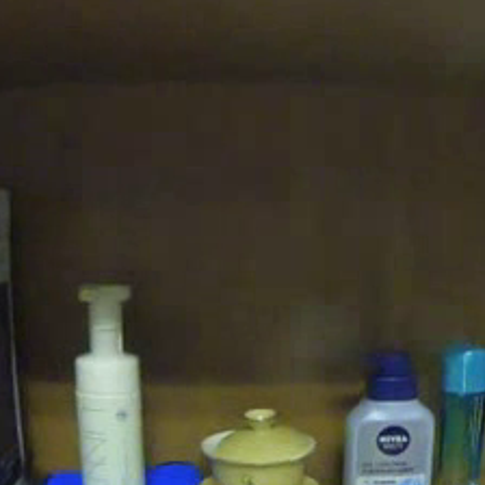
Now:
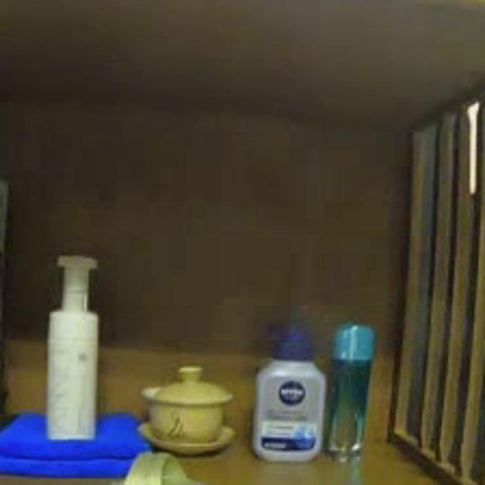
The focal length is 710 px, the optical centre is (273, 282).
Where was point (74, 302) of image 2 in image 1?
[105, 344]
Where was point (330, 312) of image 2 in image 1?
[431, 333]
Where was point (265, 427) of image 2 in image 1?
[360, 482]
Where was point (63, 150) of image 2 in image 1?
[78, 143]
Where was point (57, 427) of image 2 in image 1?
out of view
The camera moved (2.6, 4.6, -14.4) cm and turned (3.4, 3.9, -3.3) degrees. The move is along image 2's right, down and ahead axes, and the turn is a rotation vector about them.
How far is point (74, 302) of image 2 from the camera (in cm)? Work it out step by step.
In image 1: (105, 344)
Lens distortion: too large to triangulate
Depth by eye ≈ 57.2 cm
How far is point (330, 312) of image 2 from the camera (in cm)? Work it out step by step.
In image 1: (431, 333)
Lens distortion: too large to triangulate
Depth by eye ≈ 69.1 cm
